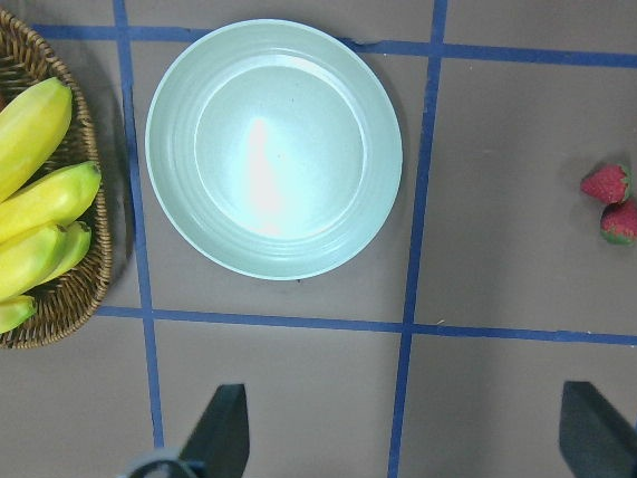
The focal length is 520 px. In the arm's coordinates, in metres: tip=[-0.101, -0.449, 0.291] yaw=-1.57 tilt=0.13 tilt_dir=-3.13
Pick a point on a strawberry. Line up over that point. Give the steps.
Strawberry: pixel (608, 184)
Spot straight below the gripper: (386, 203)
Offset right in the picture ≈ 0.171 m
Offset up in the picture ≈ 0.012 m
Picture right, in the arm's axes = (cos(yaw), sin(yaw)) = (cos(-1.57), sin(-1.57)) = (0.001, -1.000)
Picture up, in the arm's axes = (-sin(yaw), cos(yaw)) = (1.000, 0.001)
Move = offset right × picture right + offset up × picture up = 0.171 × (0.001, -1.000) + 0.012 × (1.000, 0.001) = (0.012, -0.171) m
New position = tip + move = (-0.101, -0.449) + (0.012, -0.171) = (-0.089, -0.620) m
Length of the move = √(0.012² + (-0.171)²) = 0.171 m
Lined up before the move (within 0.02 m)? 0.171 ≥ 0.02, so no
